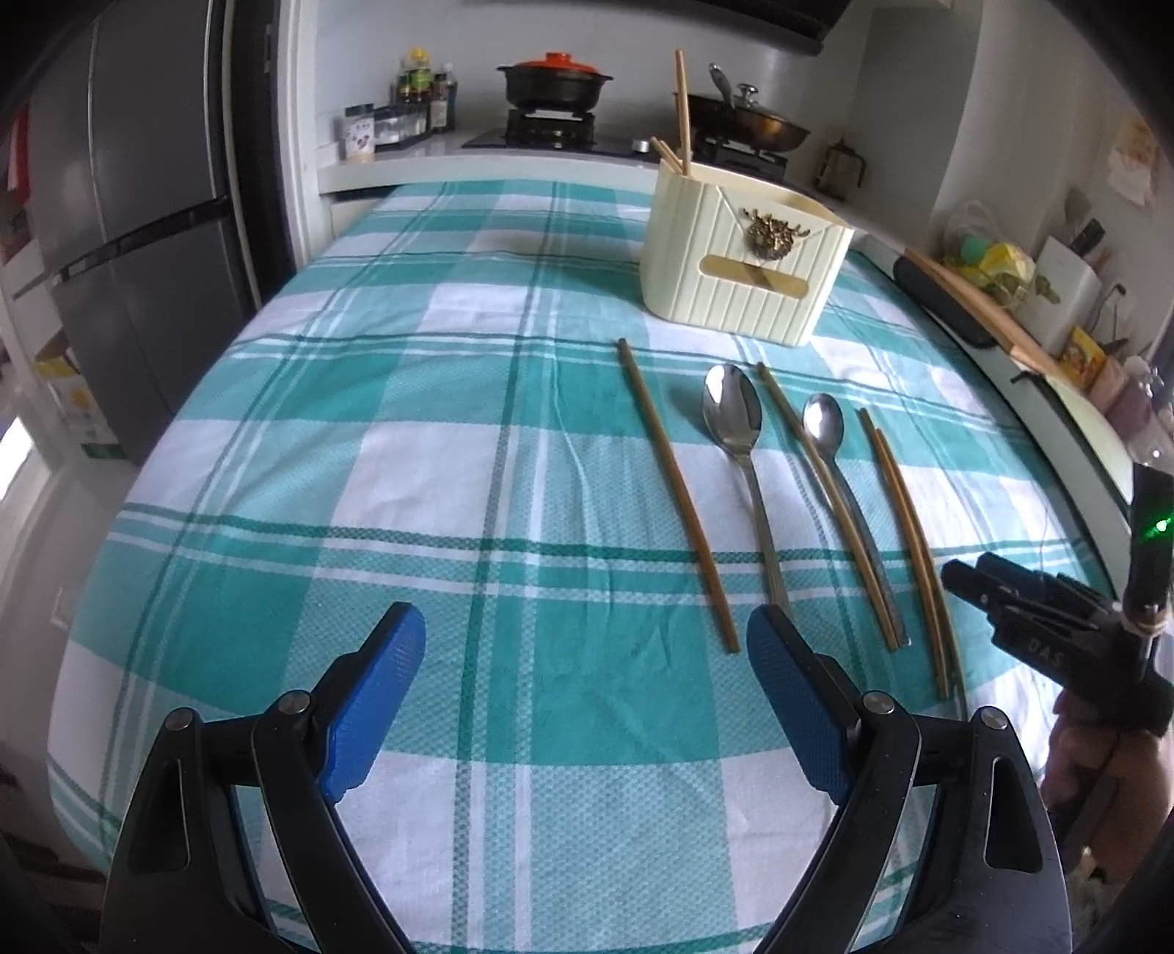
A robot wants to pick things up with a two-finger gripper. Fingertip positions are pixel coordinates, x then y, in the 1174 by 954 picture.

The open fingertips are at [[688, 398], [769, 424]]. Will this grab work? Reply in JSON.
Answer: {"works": true}

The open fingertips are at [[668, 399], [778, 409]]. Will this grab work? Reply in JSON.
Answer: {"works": true}

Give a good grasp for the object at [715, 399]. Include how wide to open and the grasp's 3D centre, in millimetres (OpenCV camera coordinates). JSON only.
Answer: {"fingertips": [[684, 400], [773, 423]], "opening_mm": 61, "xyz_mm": [93, -47, 276]}

